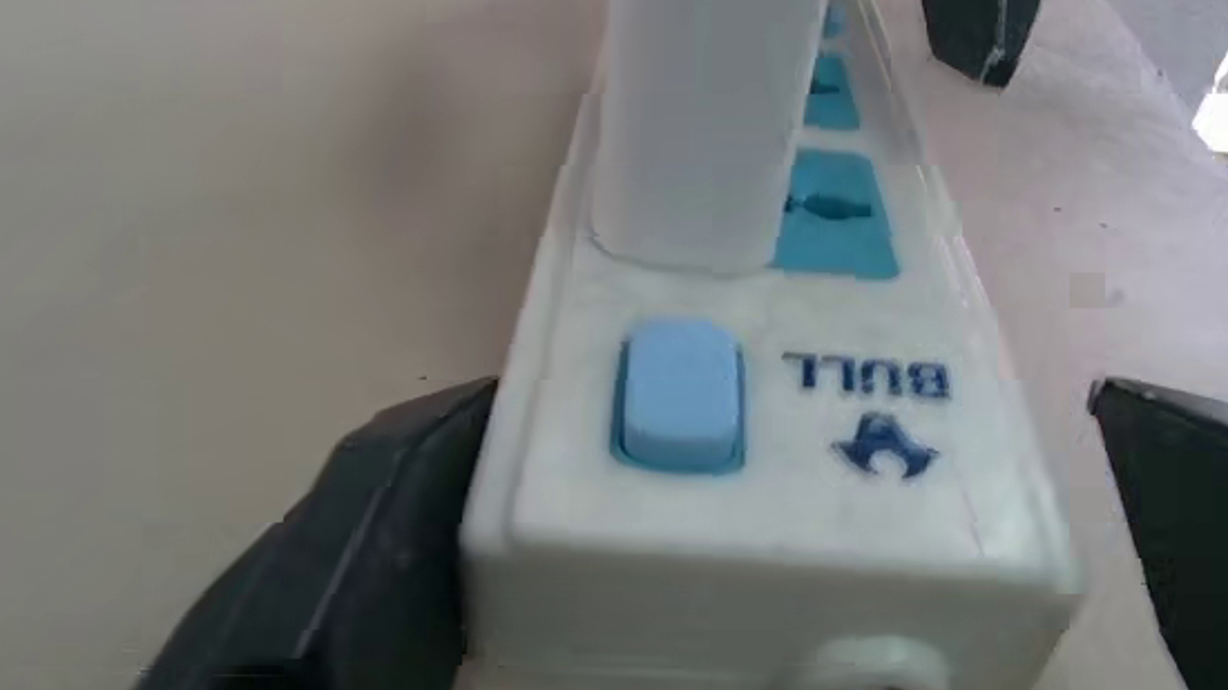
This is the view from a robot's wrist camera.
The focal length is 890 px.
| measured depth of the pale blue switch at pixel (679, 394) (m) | 0.087 |
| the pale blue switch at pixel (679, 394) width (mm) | 13 |
